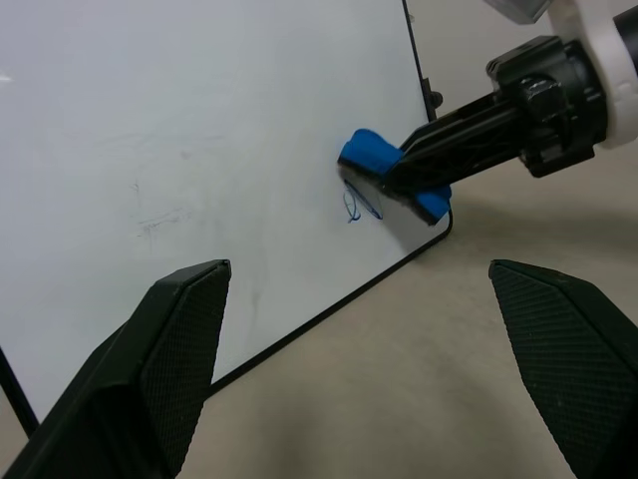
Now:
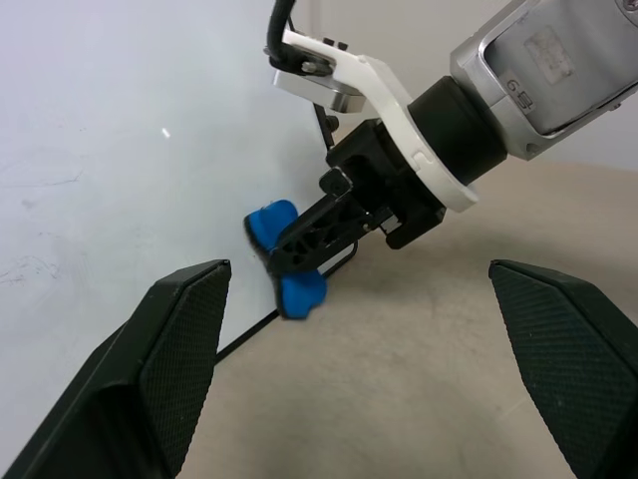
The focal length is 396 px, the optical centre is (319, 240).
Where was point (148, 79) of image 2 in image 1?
[286, 51]
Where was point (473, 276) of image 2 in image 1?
[571, 265]
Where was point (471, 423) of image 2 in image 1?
hidden
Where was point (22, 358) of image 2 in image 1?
hidden
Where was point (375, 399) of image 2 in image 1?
[484, 366]
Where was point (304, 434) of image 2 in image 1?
[418, 389]
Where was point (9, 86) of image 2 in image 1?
[182, 52]
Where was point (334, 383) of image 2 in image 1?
[441, 349]
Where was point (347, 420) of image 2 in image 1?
[458, 382]
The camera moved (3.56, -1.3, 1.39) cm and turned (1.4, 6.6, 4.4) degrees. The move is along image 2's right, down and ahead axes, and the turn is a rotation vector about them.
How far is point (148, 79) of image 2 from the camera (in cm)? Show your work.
In image 1: (286, 51)
Lens distortion: small
Without the rotation = (286, 51) rotated by (-1.4, -6.6, -4.4) degrees = (226, 64)
Disparity in x = 226 - 148 = 78 px
Pixels from centre = 226 - 319 = -93 px
Depth = (focal length · move right - pixels from centre · move ahead) / disparity = (396 · 3.56 - (-93) · 1.39) / 78 = (1409.76 - (-129.27)) / 78 = 1539.03 / 78 = 19.7 cm
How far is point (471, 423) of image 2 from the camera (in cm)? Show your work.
In image 1: hidden, so can't triangulate
Depth by eye ≈ 16.6 cm
